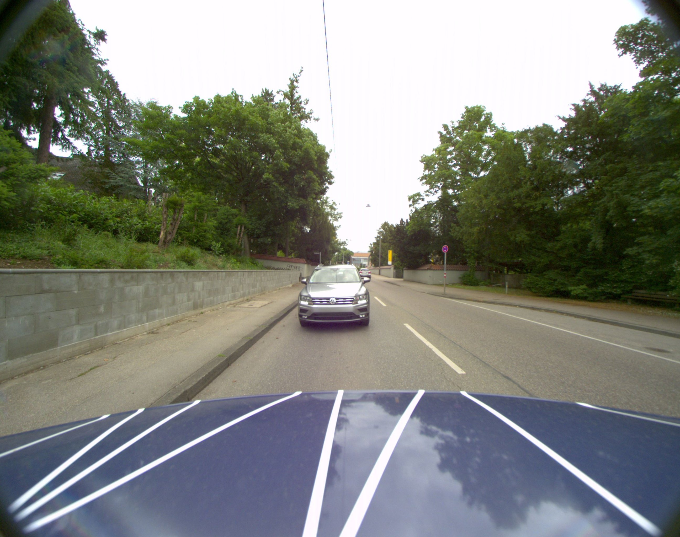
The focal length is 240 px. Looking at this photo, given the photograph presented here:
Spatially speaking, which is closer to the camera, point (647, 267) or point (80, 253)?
point (80, 253)

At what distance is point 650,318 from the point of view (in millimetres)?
8398

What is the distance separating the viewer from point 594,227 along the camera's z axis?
32.9 ft

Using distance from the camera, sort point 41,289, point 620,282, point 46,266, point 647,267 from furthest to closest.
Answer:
point 620,282 > point 647,267 > point 46,266 > point 41,289

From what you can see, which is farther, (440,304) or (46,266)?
(440,304)

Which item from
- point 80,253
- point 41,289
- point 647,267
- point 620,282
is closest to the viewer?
point 41,289

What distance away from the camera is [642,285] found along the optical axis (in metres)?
10.7

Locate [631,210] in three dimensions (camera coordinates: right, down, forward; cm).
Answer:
(1064, -221, 877)

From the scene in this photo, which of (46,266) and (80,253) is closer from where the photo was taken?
(46,266)

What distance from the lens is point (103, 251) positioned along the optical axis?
542 cm

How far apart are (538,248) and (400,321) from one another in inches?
479

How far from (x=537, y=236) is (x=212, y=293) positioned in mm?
17324

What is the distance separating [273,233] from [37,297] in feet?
54.3

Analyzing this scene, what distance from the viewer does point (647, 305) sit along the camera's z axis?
1034 cm

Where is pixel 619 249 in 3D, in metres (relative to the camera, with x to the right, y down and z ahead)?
(13.59, -1.06, 11.69)

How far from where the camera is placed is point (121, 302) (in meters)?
4.23

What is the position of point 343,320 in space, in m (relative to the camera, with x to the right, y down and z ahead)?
(0.05, 1.12, 5.43)

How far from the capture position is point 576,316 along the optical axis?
8545 millimetres

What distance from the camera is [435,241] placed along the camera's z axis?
88.1 feet

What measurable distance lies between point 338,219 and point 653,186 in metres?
31.7

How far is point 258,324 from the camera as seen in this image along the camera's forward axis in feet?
21.2

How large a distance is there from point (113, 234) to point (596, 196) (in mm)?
20760

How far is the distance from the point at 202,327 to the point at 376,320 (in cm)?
472
